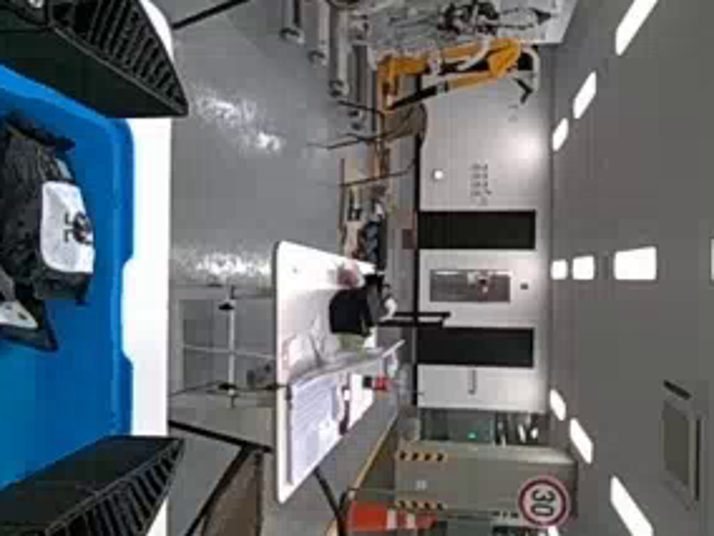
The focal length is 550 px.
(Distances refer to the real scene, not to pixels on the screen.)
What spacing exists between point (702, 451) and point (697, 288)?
1100 millimetres

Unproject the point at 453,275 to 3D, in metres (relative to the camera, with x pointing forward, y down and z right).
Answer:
(9.192, 0.129, 1.655)

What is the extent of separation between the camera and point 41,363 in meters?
0.47

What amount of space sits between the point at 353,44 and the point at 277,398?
4171mm

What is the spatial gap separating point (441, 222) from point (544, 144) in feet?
7.04

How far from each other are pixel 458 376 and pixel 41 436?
29.903 ft

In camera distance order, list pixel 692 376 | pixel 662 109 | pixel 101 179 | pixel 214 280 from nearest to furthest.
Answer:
pixel 101 179
pixel 214 280
pixel 692 376
pixel 662 109

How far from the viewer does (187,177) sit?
2.42 m

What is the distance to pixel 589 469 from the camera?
20.960 feet

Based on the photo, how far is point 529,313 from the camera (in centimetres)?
899.2

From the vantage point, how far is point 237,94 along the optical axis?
292.2 cm

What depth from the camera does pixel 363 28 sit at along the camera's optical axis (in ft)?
15.04

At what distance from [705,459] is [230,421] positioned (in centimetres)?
307.1

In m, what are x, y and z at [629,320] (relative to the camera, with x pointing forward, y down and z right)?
(5.001, 0.501, 2.590)

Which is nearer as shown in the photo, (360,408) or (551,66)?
(360,408)

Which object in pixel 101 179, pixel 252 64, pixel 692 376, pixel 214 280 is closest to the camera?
pixel 101 179

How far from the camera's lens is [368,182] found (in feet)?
17.01

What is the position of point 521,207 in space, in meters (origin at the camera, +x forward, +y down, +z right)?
(8.993, -1.013, 2.765)

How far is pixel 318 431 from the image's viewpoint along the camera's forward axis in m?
1.50

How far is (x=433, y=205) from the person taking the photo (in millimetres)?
9266

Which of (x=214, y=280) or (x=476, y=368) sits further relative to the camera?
(x=476, y=368)

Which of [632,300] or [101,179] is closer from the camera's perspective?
[101,179]

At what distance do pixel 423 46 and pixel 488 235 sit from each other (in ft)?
16.58
